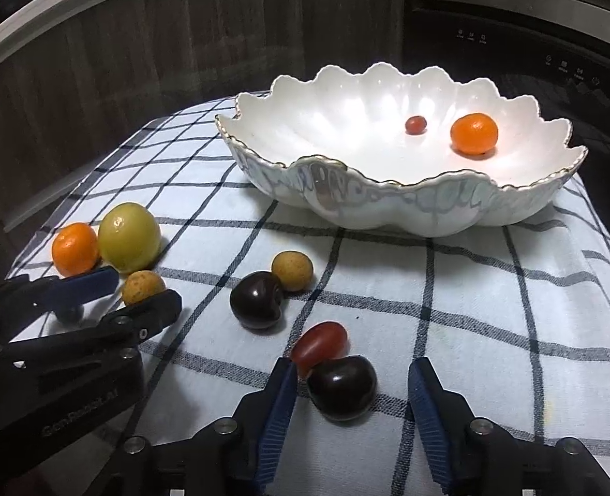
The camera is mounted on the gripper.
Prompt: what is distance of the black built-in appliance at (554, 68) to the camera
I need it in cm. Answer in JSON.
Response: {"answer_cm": 30}

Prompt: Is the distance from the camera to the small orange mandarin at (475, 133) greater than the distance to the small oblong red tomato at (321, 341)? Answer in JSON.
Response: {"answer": true}

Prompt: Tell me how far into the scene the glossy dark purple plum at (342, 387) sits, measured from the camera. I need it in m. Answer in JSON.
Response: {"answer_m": 0.11}

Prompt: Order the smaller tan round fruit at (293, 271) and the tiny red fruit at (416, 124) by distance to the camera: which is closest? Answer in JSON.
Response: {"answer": "smaller tan round fruit"}

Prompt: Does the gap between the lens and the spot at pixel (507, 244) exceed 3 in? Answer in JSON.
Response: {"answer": true}

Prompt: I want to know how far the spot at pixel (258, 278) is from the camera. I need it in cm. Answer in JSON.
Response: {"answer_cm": 16}

